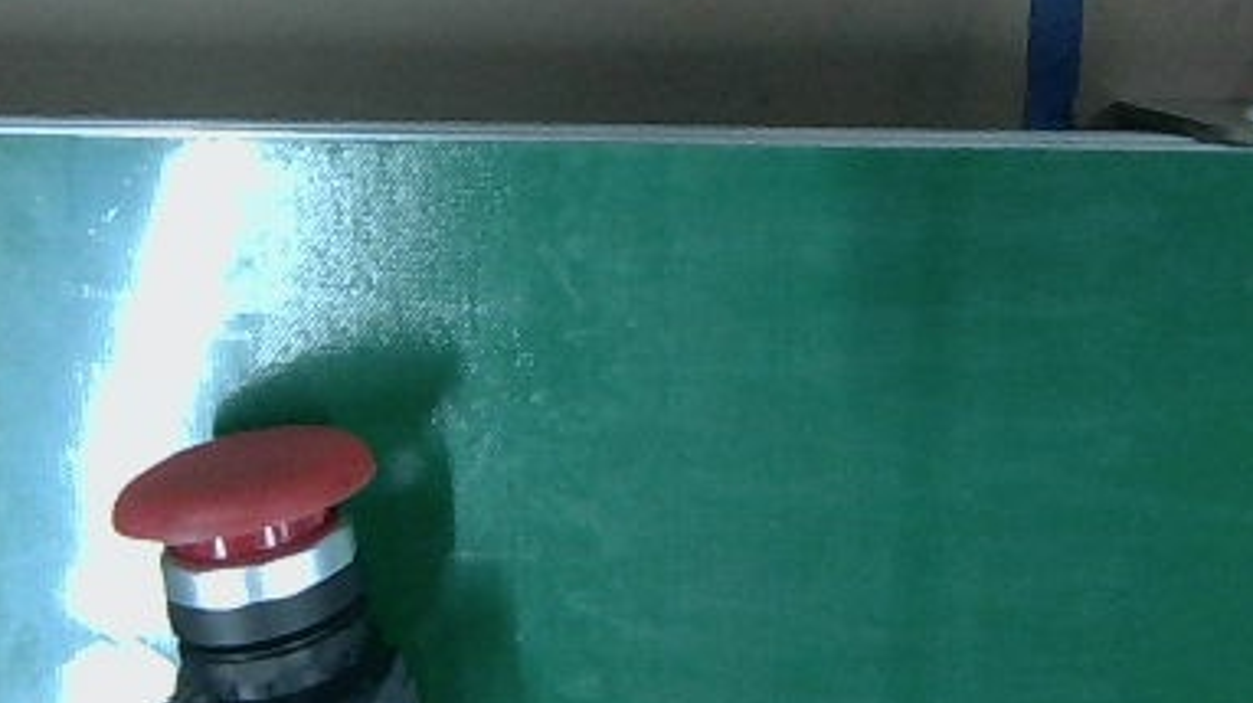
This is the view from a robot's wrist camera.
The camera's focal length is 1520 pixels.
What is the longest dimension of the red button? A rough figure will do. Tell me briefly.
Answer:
4 cm or so.
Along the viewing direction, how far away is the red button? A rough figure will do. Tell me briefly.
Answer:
Its depth is about 23 cm.
